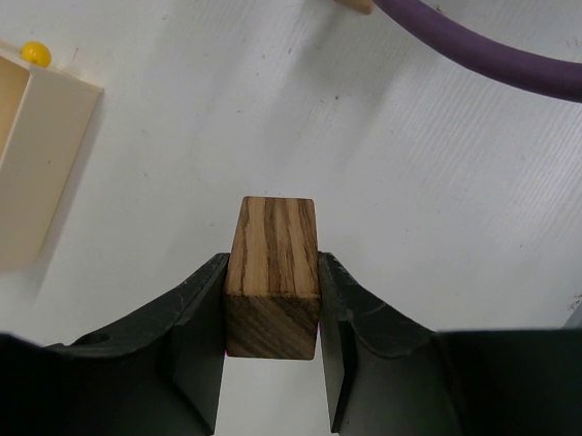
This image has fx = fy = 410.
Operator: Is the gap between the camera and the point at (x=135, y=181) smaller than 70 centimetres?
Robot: yes
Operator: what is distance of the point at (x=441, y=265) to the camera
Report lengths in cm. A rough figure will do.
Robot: about 29 centimetres
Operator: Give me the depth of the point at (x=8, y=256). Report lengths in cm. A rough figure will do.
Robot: about 31 centimetres
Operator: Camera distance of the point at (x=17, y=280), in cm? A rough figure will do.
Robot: about 36 centimetres
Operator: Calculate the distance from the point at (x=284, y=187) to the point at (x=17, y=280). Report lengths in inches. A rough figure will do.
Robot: about 10 inches
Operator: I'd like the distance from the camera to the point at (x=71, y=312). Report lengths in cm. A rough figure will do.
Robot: about 35 centimetres
